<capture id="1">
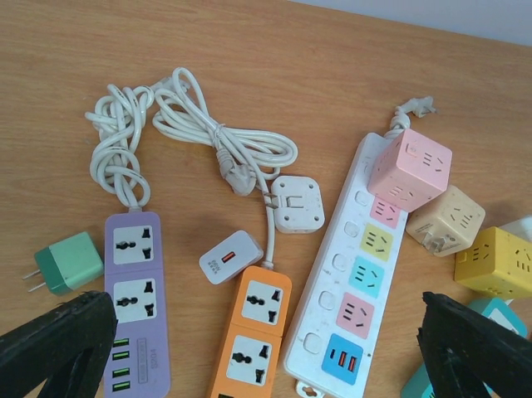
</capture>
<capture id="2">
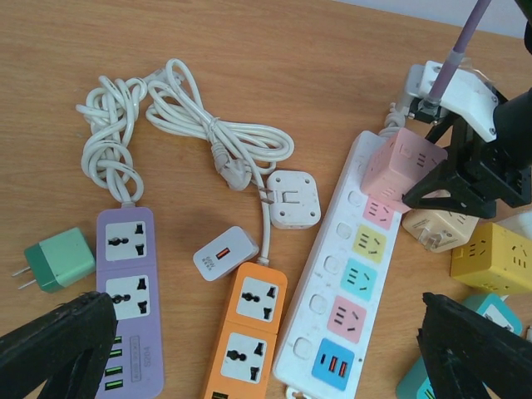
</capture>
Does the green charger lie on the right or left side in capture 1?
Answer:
left
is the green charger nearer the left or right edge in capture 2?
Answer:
left
